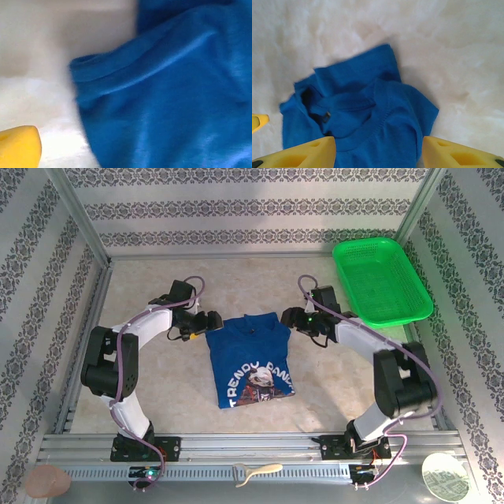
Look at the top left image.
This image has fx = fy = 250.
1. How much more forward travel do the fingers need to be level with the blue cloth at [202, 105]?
Moving straight along its axis, the tool tip reaches the level of the blue cloth at [202, 105] after 5.2 cm.
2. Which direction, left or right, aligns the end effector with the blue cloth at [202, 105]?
The blue cloth at [202, 105] lies to the gripper's right.
